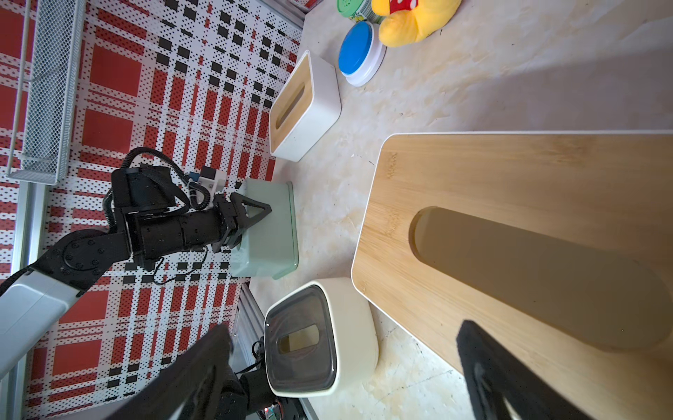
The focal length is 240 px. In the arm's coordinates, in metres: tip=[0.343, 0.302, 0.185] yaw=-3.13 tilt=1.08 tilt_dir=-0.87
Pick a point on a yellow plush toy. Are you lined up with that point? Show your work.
Yellow plush toy: at (417, 18)
Spot straight below the gripper: (441, 320)
Error right in the picture ≈ -0.016 m
Error up in the picture ≈ 0.284 m
Picture right, in the arm's axes = (cos(yaw), sin(yaw)) = (cos(-3.13), sin(-3.13)) = (-1.000, -0.012)
Picture up, in the arm's axes = (-sin(yaw), cos(yaw)) = (0.012, -1.000)
Move = error right · picture right + error up · picture up = -0.016 · (-1.000, -0.012) + 0.284 · (0.012, -1.000) = (0.019, -0.284) m
Goal = tip + move = (0.343, 0.302) + (0.019, -0.284) = (0.362, 0.018) m
Distance to move = √(0.019² + (-0.284)²) = 0.285 m
Lined up (within 0.02 m)? 0.285 ≥ 0.02, so no
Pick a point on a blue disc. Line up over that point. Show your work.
Blue disc: at (356, 44)
Spot straight below the gripper: (441, 320)
Error right in the picture ≈ -0.120 m
Error up in the picture ≈ 0.346 m
Picture right, in the arm's axes = (cos(yaw), sin(yaw)) = (cos(-3.13), sin(-3.13)) = (-1.000, -0.012)
Picture up, in the arm's axes = (-sin(yaw), cos(yaw)) = (0.012, -1.000)
Move = error right · picture right + error up · picture up = -0.120 · (-1.000, -0.012) + 0.346 · (0.012, -1.000) = (0.124, -0.345) m
Goal = tip + move = (0.343, 0.302) + (0.124, -0.345) = (0.467, -0.043) m
Distance to move = √(0.124² + (-0.345)²) = 0.367 m
Lined up before the move (within 0.02 m)? 0.367 ≥ 0.02, so no
